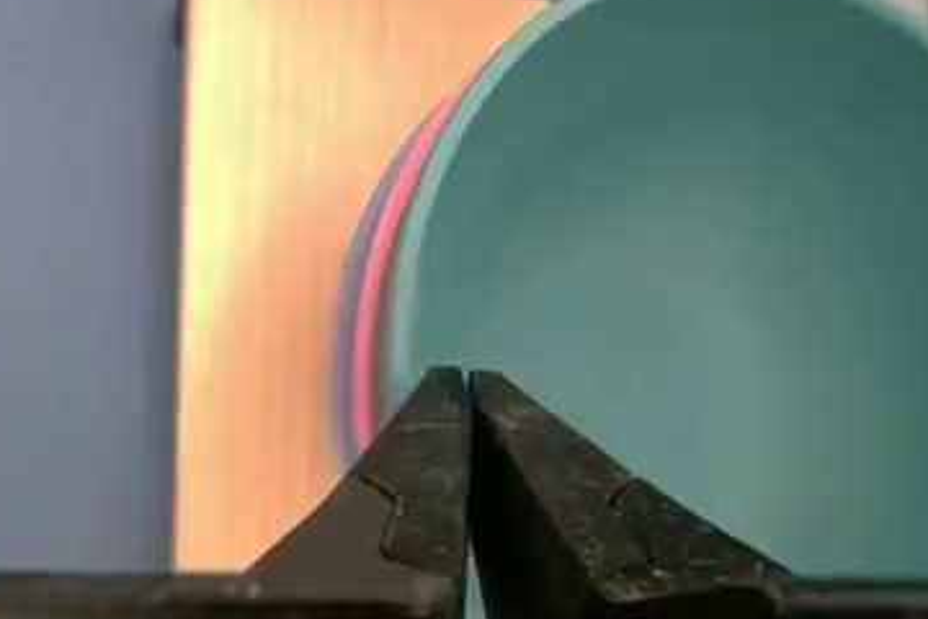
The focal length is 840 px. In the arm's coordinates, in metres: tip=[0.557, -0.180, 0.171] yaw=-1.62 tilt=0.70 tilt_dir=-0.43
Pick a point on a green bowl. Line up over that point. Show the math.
Green bowl: pixel (766, 259)
Where the gripper would land: (282, 453)
Offset right in the picture ≈ 0.100 m
Offset up in the picture ≈ 0.044 m
Picture right, in the arm's axes = (cos(yaw), sin(yaw)) = (cos(-1.62), sin(-1.62)) = (-0.049, -0.999)
Picture up, in the arm's axes = (-sin(yaw), cos(yaw)) = (0.999, -0.049)
Move = offset right × picture right + offset up × picture up = 0.100 × (-0.049, -0.999) + 0.044 × (0.999, -0.049) = (0.039, -0.102) m
Target = tip + move = (0.557, -0.180) + (0.039, -0.102) = (0.596, -0.282) m
Distance to move = √(0.039² + (-0.102)²) = 0.109 m
Lined up before moving (within 0.02 m)? 0.109 ≥ 0.02, so no
